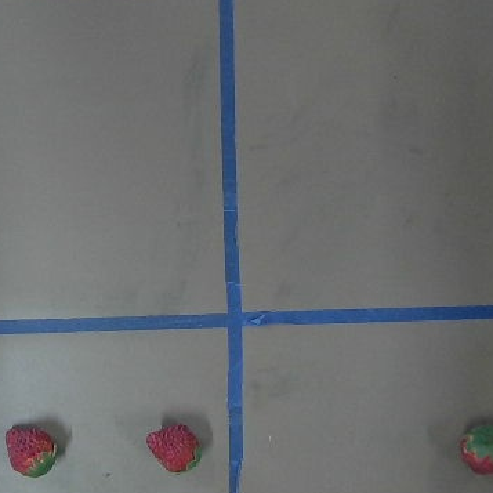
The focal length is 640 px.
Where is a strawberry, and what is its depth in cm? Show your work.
Pixel: (174, 445)
Edge pixels: (165, 428), (186, 470)
Apparent size = sqrt((186 - 165)^2 + (470 - 428)^2) = 47 px
True size ≈ 3.1 cm
Distance = focal length * true size / apparent size = 640 * 3.1 / 47 = 42.2 cm
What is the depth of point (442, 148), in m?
0.44
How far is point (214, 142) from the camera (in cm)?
43.8
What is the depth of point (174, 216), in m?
0.44
